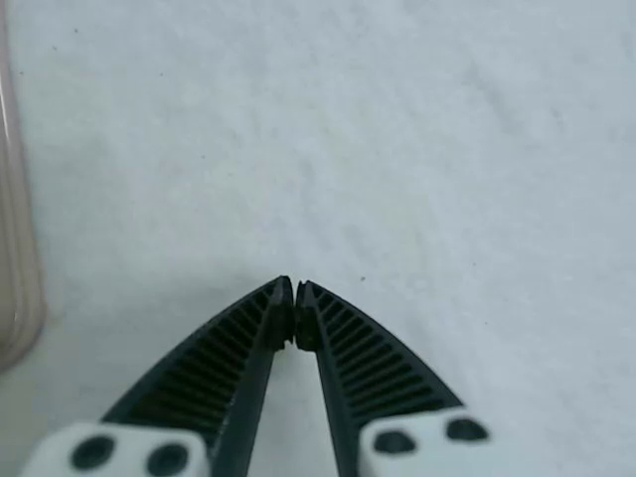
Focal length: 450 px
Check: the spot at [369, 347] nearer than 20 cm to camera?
Yes
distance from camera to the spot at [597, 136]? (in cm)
Roughly 14.5 cm
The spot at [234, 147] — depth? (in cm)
Roughly 14.2 cm
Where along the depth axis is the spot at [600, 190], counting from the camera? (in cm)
Roughly 14.3 cm
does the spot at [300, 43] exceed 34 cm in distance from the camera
No
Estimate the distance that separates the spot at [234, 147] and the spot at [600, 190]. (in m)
Roughly 0.117 m
